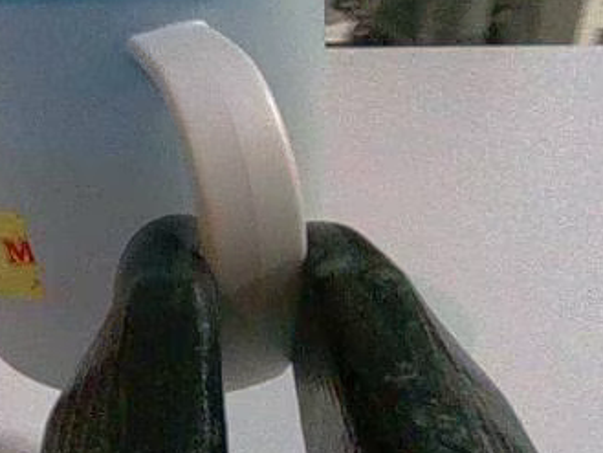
Prompt: what is distance of the point at (303, 4) to the camera
Answer in millimeters. A rough figure will do. Leave out the unit.
Response: 123

Prompt: what is distance of the point at (442, 345) to the camera
Answer in millimeters. A rough figure will do. Leave out the unit.
Response: 73

Prompt: what is distance of the point at (253, 142) to the camera
Answer in millimeters. A rough figure will do. Leave out the unit.
Response: 84

Prompt: what is distance of the point at (21, 167) to the camera
Answer in millimeters. A rough figure will do. Leave out the unit.
Response: 116

Prompt: what is distance of the point at (138, 4) to the camera
Answer in millimeters. A rough figure will do. Leave out the unit.
Response: 100

Prompt: what is distance of the point at (0, 202) to the camera
Answer in millimeters. A rough figure will do. Leave out the unit.
Response: 122

